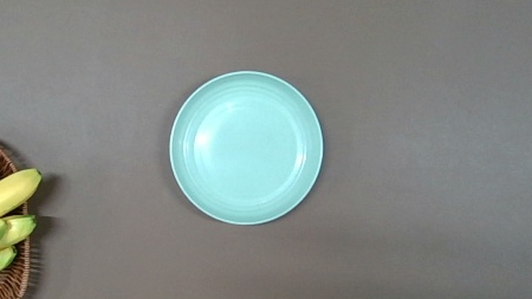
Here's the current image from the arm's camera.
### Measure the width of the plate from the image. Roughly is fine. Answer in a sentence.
The span of the plate from edge to edge is 20 centimetres.

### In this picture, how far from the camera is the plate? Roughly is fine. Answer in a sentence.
Relative to the camera, the plate sits at a depth of 62 centimetres.

